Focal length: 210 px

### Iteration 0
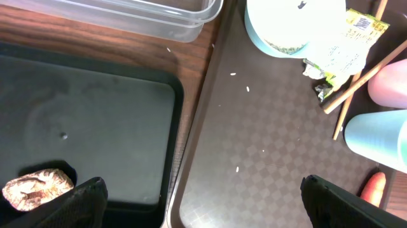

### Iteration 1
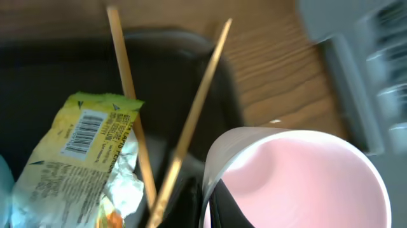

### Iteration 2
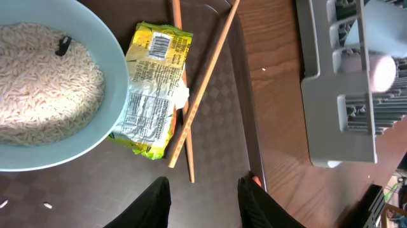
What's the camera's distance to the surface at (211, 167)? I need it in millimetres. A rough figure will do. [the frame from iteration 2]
262 mm
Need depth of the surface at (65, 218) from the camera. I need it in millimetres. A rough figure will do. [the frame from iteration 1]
106 mm
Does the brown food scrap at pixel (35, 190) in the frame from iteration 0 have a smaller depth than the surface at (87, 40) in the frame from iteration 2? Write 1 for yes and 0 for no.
0
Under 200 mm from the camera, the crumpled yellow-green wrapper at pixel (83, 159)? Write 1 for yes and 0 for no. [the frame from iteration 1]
1
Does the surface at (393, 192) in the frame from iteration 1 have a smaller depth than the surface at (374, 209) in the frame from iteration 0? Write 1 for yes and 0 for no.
0
